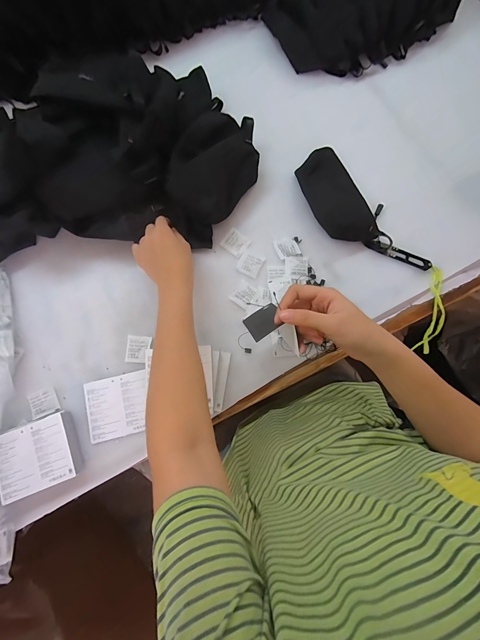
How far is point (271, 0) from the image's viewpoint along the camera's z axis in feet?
1.89

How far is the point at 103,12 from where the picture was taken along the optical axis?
0.55 meters

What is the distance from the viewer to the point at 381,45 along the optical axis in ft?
1.92

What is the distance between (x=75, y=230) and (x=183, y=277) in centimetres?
20.4

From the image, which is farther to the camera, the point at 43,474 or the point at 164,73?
the point at 164,73

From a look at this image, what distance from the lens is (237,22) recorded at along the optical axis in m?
0.62

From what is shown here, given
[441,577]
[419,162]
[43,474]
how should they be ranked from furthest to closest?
[419,162], [43,474], [441,577]

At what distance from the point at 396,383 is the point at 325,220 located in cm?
29.7

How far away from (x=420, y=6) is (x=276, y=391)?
77.8 cm

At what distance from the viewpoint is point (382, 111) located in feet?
1.94

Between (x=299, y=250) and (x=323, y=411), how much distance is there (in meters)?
0.27

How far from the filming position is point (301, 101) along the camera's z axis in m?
0.63

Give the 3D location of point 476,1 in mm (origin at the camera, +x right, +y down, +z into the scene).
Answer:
(502, -676, 626)

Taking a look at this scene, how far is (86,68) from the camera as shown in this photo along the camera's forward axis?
0.48 m

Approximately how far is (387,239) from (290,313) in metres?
0.28

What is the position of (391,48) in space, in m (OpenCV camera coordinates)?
(0.303, -0.544, 0.592)

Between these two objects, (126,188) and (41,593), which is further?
(41,593)

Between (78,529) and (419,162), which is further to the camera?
(78,529)

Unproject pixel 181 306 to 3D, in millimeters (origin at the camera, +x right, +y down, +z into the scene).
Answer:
(-75, -18, 383)

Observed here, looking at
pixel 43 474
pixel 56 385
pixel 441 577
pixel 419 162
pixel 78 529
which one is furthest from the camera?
pixel 78 529

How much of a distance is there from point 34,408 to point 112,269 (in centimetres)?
24.7

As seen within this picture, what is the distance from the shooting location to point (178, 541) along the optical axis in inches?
8.56

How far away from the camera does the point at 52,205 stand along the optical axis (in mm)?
438
